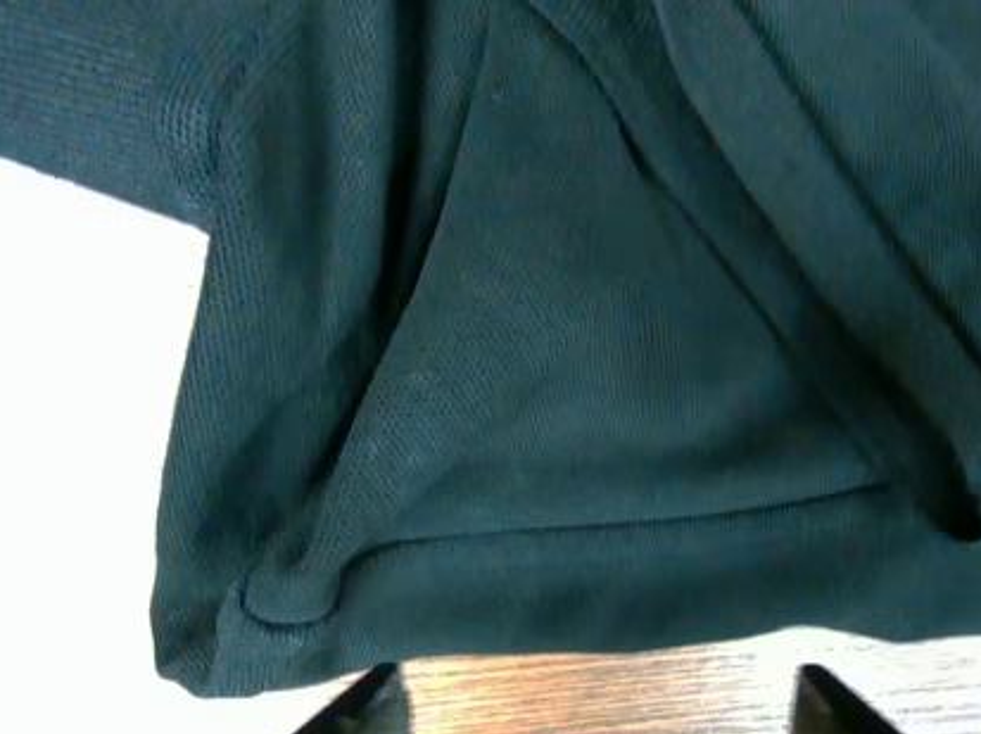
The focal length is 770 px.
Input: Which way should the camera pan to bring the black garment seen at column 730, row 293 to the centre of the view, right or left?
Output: Right
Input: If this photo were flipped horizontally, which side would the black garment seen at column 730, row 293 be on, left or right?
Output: Left
